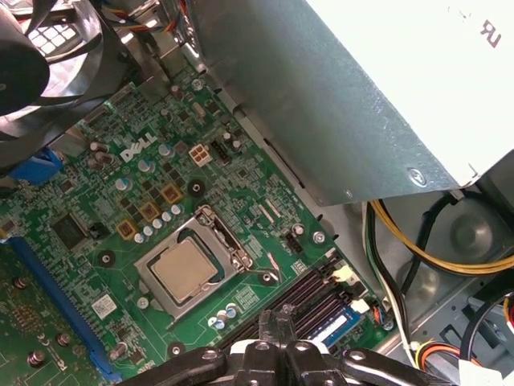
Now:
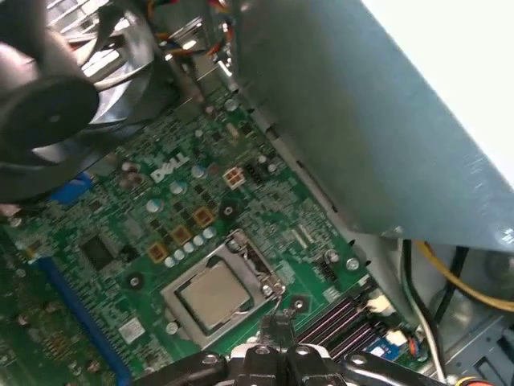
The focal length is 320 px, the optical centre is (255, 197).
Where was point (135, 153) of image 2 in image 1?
[104, 134]
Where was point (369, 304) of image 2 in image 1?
[333, 274]
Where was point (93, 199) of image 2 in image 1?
[64, 180]
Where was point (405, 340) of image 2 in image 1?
[368, 308]
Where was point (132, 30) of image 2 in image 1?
[83, 4]
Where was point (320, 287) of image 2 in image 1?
[288, 260]
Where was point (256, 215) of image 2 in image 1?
[224, 191]
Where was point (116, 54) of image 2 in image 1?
[73, 31]
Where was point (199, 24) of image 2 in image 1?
[158, 2]
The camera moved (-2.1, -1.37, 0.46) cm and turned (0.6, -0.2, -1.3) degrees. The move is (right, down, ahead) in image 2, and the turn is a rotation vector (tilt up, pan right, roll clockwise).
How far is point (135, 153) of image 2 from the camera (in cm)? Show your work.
In image 1: (104, 134)
Lens distortion: small
Without the rotation = (104, 134) rotated by (-0.6, 0.2, 1.3) degrees = (107, 134)
Parallax in x = 107 − 135 = -28 px
Pixels from centre = 107 − 255 = -148 px
Depth = (focal length × move right − pixels from centre × move ahead) ÷ parallax = (320 × (-2.1) − (-148) × 0.46) ÷ (-28) = (-672 − (-68.08)) ÷ (-28) = -603.92 ÷ (-28) = 21.6 cm
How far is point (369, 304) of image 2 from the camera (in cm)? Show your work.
In image 1: (333, 274)
Lens distortion: small
Without the rotation = (333, 274) rotated by (-0.6, 0.2, 1.3) degrees = (333, 279)
Parallax in x = 333 − 369 = -36 px
Pixels from centre = 333 − 255 = 78 px
Depth = (focal length × move right − pixels from centre × move ahead) ÷ parallax = (320 × (-2.1) − 78 × 0.46) ÷ (-36) = (-672 − 35.88) ÷ (-36) = -707.88 ÷ (-36) = 19.7 cm
